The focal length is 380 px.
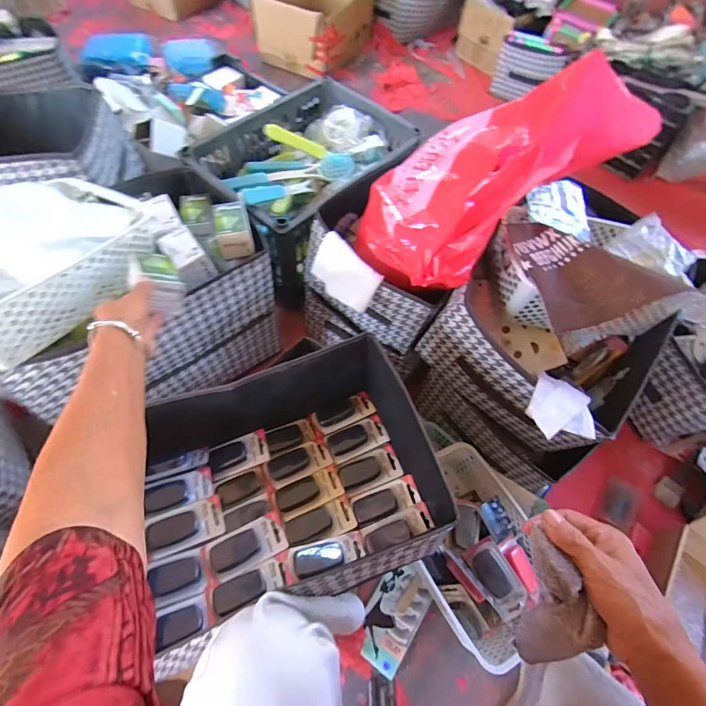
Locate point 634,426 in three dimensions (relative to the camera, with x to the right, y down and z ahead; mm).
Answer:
(636, 166, 856)

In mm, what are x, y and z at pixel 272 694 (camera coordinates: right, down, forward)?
(-57, 242, 269)

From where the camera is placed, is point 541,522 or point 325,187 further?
point 325,187

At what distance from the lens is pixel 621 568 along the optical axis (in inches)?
11.31

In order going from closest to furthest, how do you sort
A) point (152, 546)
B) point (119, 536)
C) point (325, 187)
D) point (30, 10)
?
point (119, 536) < point (152, 546) < point (325, 187) < point (30, 10)

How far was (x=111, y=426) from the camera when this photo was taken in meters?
0.285

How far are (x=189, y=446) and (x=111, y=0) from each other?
2.107m

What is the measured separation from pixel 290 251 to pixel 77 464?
0.686 metres

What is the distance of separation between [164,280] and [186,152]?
0.509m

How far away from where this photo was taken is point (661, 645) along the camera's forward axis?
0.856 ft

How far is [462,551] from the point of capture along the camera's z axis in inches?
24.26

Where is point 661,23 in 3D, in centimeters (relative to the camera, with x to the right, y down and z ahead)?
(95.9, -102.4, 117.6)

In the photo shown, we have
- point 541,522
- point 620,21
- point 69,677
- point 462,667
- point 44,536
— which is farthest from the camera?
point 620,21

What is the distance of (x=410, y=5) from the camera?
4.964 feet

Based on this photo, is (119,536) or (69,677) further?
(119,536)

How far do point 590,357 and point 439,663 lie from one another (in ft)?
1.926

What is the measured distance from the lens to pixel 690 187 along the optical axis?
4.091 feet

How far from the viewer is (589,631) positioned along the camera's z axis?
0.965 ft

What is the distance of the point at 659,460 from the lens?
0.834 meters

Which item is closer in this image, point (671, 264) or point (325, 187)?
point (671, 264)

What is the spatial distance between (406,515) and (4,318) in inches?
21.66

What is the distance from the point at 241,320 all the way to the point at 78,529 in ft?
1.659

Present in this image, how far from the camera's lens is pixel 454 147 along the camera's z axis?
0.592m
